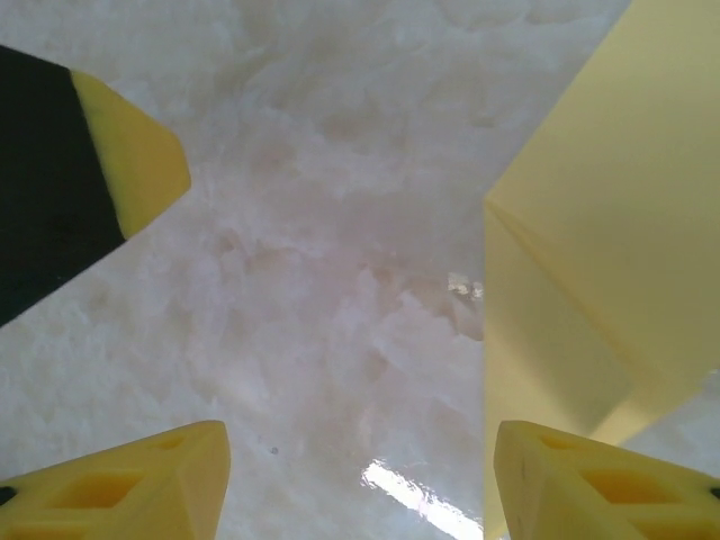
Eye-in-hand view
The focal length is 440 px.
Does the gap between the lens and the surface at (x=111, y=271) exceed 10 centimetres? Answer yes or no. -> Yes.
